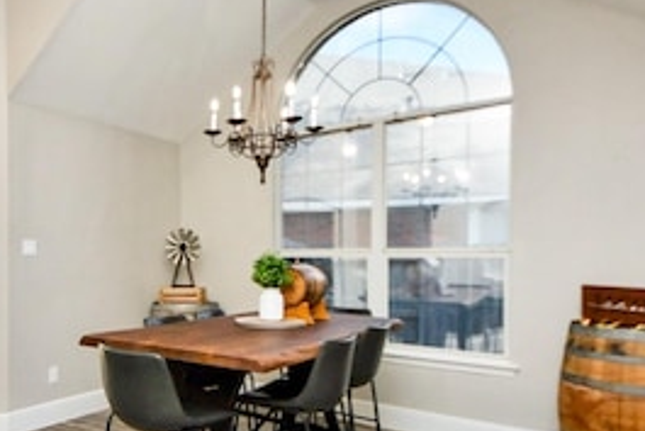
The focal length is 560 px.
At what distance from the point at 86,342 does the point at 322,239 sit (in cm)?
236

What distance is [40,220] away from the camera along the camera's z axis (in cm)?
359

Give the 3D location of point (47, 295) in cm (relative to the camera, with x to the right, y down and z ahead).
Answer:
(-198, 58, 362)

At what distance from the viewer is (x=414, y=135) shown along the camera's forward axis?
164 inches

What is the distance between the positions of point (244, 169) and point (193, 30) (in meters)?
1.14

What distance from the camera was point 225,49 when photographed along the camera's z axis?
4.45 meters

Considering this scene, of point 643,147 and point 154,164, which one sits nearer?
point 643,147

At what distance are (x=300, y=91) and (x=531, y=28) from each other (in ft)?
5.20

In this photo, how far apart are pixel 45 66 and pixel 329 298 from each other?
2594 mm

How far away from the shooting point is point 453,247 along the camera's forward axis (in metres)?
4.02

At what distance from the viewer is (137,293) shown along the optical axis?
14.5 ft

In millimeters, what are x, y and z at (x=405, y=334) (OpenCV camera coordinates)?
(487, 846, 4109)

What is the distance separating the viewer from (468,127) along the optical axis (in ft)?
13.3

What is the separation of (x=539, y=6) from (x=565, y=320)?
1863 millimetres

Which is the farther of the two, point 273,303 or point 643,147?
point 643,147

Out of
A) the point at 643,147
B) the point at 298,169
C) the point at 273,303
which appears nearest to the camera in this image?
the point at 273,303

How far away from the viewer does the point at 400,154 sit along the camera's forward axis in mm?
4205

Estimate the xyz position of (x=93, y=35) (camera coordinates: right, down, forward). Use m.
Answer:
(-1.50, -1.16, 3.45)

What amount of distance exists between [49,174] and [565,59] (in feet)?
10.9

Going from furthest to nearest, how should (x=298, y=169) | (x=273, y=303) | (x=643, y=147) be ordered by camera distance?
(x=298, y=169) > (x=643, y=147) > (x=273, y=303)

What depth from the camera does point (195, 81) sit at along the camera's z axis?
4519 millimetres

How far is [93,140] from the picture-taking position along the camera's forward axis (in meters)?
4.07

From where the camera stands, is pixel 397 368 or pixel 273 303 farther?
pixel 397 368
